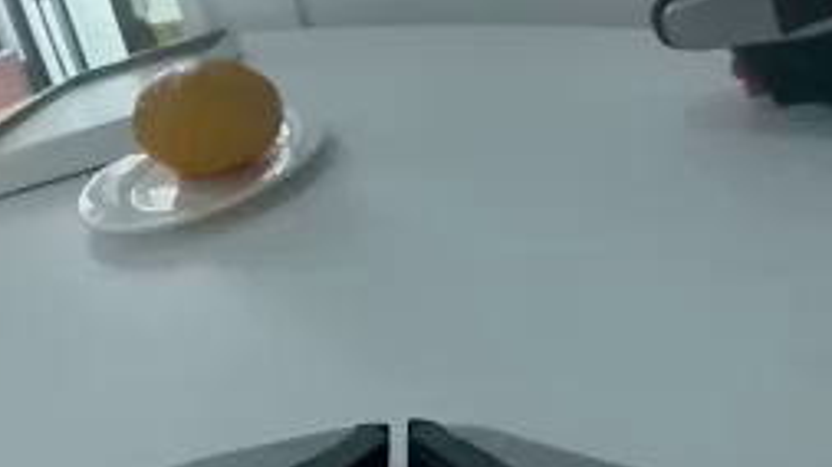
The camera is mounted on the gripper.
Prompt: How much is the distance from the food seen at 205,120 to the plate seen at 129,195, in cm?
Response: 7.3 centimeters

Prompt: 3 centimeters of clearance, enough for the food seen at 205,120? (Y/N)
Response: N

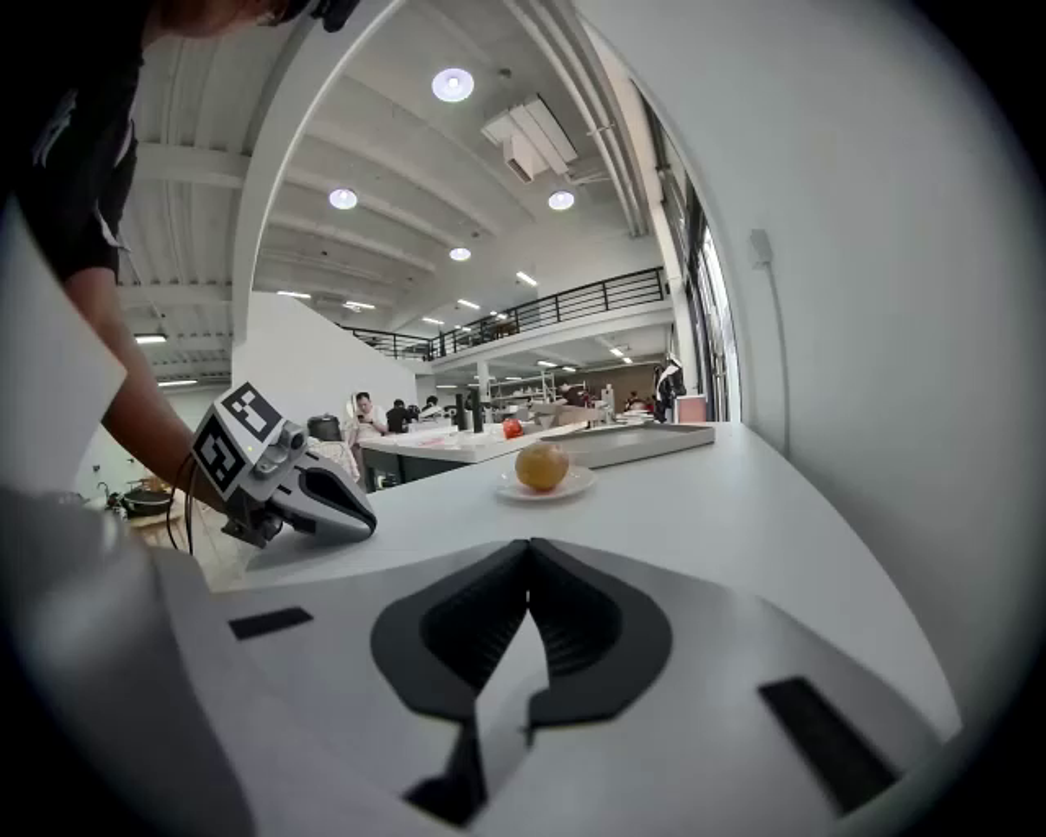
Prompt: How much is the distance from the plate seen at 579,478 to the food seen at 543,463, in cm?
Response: 7.4 centimeters

